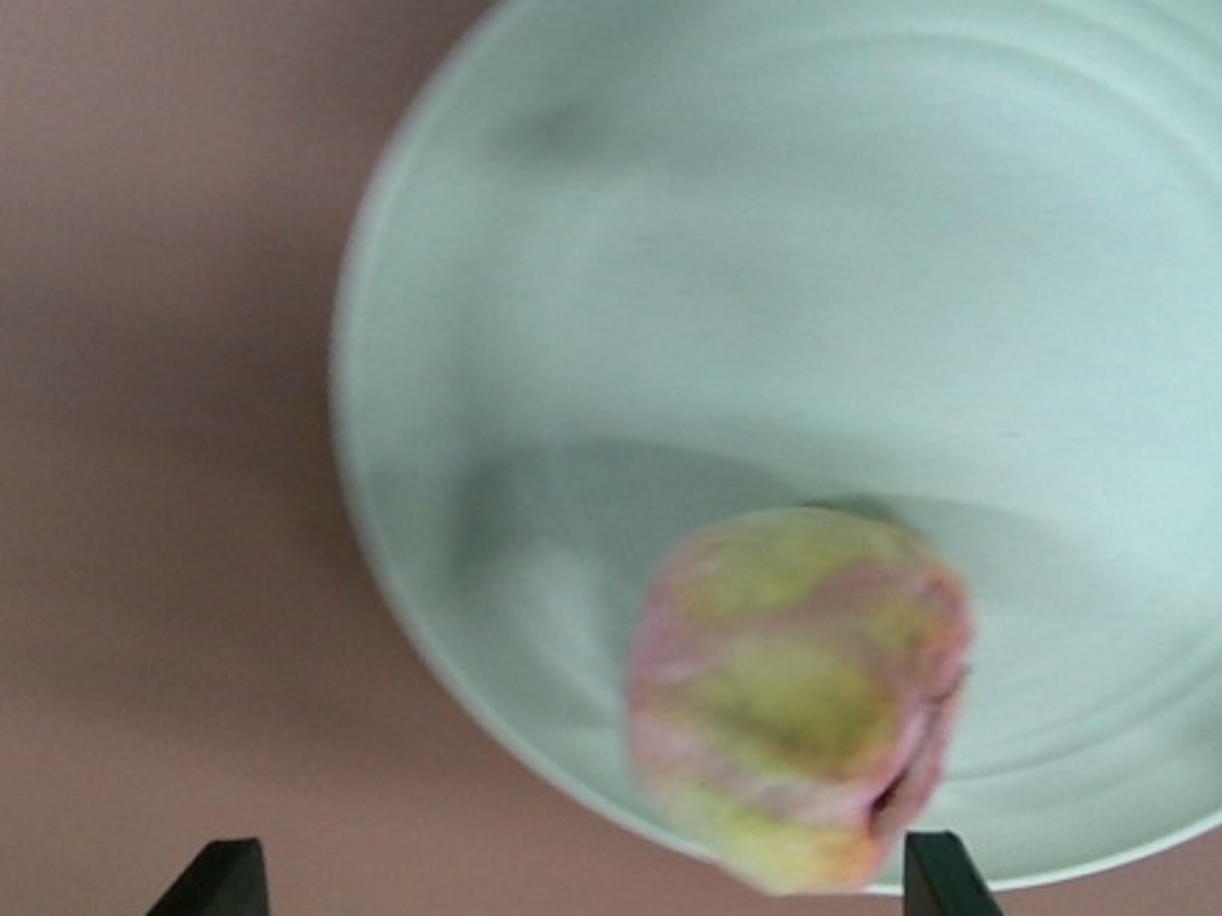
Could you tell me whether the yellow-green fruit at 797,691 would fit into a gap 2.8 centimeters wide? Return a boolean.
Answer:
false
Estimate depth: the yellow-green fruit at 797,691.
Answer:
18.9 centimeters
